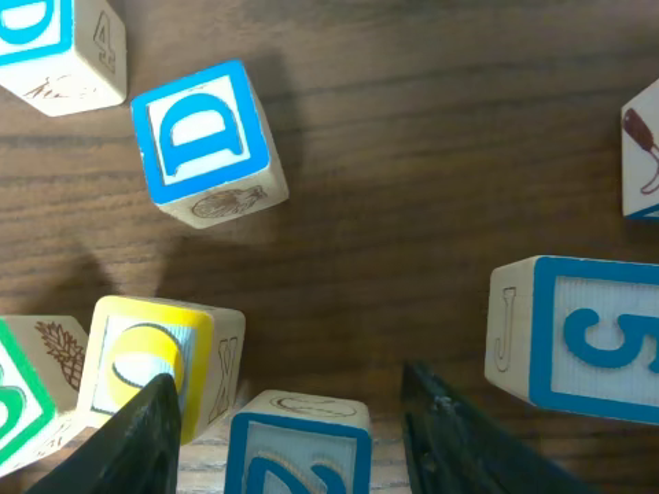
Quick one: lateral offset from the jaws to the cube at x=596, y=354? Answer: right 0.060m
